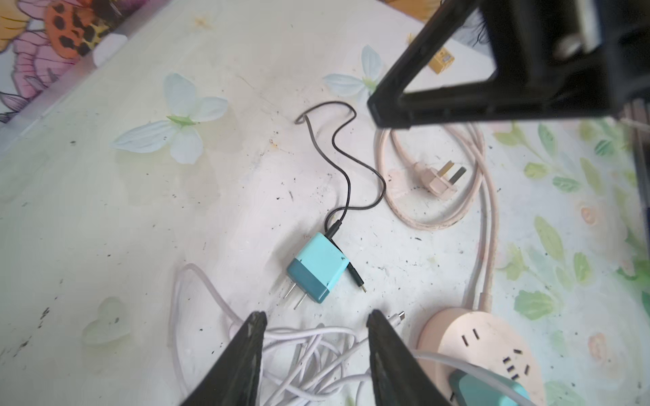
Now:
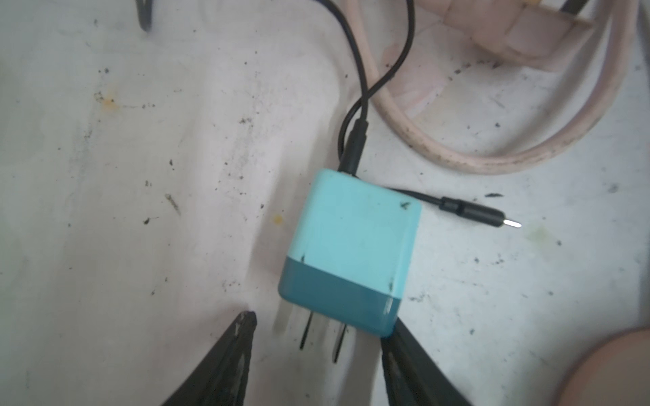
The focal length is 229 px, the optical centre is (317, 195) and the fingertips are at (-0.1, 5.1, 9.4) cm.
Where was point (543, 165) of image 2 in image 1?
[438, 234]
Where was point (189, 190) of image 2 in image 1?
[299, 193]
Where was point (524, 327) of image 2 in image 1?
[419, 293]
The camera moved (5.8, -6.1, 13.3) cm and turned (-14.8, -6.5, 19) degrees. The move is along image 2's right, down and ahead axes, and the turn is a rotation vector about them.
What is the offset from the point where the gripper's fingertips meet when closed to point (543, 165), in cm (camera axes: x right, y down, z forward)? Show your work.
Match in image 1: (438, 234)
Lens distortion: small
Corrected for the turn = (438, 234) rotated by (14.8, 6.5, -19) degrees = (472, 126)
Disparity in x = 472 - 543 = -71 px
Pixels from centre = 472 - 317 = 155 px
Depth = (focal length * move right - pixels from centre * move ahead) / disparity = (229 * 5.8 - 155 * 13.3) / (-71) = (1328.2 - 2061.5) / (-71) = -733.3 / (-71) = 10.3 cm
Right of the camera ~ 10.2 cm
Down from the camera ~ -1.2 cm
Offset = (right, down, depth) - fingertips = (10.2, -1.2, 10.3) - (-0.1, 5.1, 9.4) = (10.3, -6.3, 0.9) cm
Would the fingertips close on that exact spot? no
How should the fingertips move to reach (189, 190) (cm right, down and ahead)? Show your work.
Match in image 1: (299, 193)
Lens distortion: small
Corrected for the turn = (299, 193) rotated by (14.8, 6.5, -19) degrees = (315, 135)
Disparity in x = 315 - 189 = 126 px
Pixels from centre = 315 - 317 = -2 px
Depth = (focal length * move right - pixels from centre * move ahead) / disparity = (229 * 5.8 - (-2) * 13.3) / 126 = (1328.2 - (-26.6)) / 126 = 1354.8 / 126 = 10.8 cm
Right of the camera = (x - centre x) * depth / focal length = (189 - 317) * 10.8 / 229 = -6.0 cm
Down from the camera = (y - centre y) * depth / focal length = (190 - 195) * 10.8 / 229 = -0.2 cm
Offset = (right, down, depth) - fingertips = (-6.0, -0.2, 10.8) - (-0.1, 5.1, 9.4) = (-5.9, -5.3, 1.4) cm
Would the fingertips close on that exact spot? no
